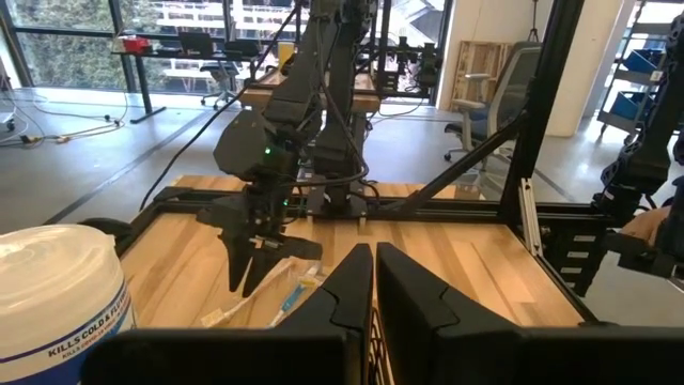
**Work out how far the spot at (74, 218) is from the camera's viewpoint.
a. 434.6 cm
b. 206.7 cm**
b.

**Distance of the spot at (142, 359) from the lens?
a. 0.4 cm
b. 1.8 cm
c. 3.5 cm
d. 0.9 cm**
c.

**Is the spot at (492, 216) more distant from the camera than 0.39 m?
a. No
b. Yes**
b.

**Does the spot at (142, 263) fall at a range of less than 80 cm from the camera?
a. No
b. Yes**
b.

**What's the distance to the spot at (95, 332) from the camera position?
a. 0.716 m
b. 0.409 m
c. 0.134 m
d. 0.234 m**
d.

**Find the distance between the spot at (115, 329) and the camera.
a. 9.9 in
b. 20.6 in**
a.

